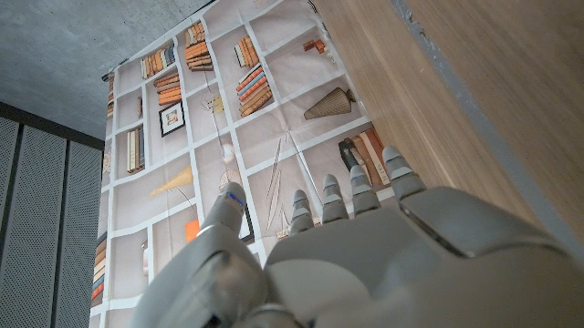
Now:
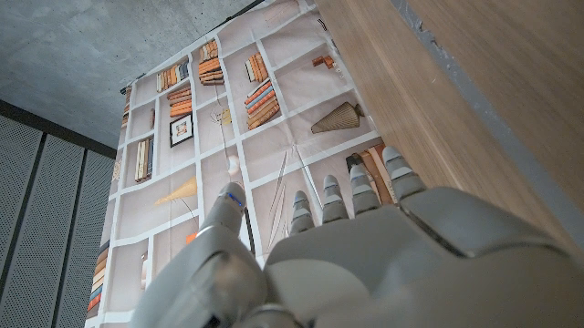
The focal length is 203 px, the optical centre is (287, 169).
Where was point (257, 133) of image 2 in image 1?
[251, 120]
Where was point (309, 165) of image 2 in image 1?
[303, 151]
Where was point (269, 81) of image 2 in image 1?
[260, 66]
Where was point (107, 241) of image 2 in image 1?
[104, 233]
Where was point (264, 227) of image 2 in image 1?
[261, 212]
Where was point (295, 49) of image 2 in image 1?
[285, 33]
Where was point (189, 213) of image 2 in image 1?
[186, 202]
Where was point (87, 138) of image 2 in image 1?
[67, 128]
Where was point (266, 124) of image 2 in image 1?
[259, 111]
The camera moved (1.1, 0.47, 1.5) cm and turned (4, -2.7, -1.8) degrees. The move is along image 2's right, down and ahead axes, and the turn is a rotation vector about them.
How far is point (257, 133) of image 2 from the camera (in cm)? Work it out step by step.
Same point in image 1: (251, 120)
Lens distortion: small
Without the rotation = (251, 120) rotated by (-4, 2.7, 1.8) degrees = (263, 134)
Disparity in x = 263 - 257 = 6 px, too small to triangulate
Depth ~ 57.7 cm
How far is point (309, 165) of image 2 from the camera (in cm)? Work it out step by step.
Same point in image 1: (303, 151)
Lens distortion: small
Without the rotation = (303, 151) rotated by (-4, 2.7, 1.8) degrees = (313, 166)
Disparity in x = 313 - 309 = 4 px, too small to triangulate
Depth ~ 49.1 cm
